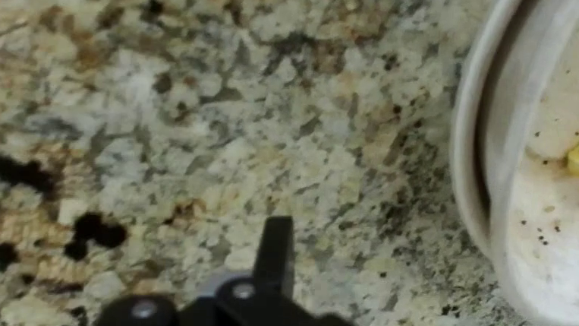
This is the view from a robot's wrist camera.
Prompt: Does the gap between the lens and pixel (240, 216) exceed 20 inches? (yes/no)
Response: no

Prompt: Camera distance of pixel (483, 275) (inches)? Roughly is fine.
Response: 13 inches

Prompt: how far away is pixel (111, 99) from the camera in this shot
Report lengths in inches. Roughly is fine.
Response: 9 inches

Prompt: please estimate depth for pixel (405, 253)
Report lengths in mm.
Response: 306 millimeters

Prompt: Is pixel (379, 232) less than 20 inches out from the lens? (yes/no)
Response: yes

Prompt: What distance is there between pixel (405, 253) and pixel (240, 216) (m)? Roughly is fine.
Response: 0.10 meters

